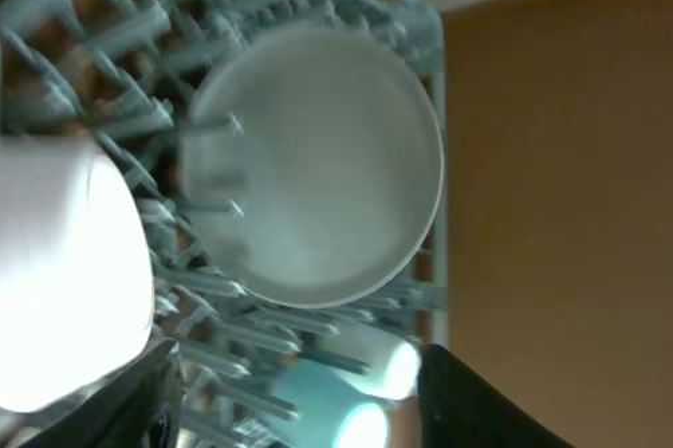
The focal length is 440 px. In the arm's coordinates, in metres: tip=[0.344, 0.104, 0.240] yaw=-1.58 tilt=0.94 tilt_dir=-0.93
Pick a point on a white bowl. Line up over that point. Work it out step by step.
White bowl: at (30, 274)
Spot straight below the gripper: (72, 304)
Error right in the picture ≈ -0.016 m
Error up in the picture ≈ 0.013 m
Picture right, in the arm's axes = (cos(yaw), sin(yaw)) = (cos(-1.58), sin(-1.58)) = (-0.009, -1.000)
Picture up, in the arm's axes = (-sin(yaw), cos(yaw)) = (1.000, -0.009)
Move = error right * picture right + error up * picture up = -0.016 * (-0.009, -1.000) + 0.013 * (1.000, -0.009) = (0.013, 0.016) m
Goal = tip + move = (0.344, 0.104) + (0.013, 0.016) = (0.357, 0.120) m
Length of the move = sqrt(0.013^2 + 0.016^2) = 0.021 m
Lined up already (within 0.02 m)? 0.021 >= 0.02, so no
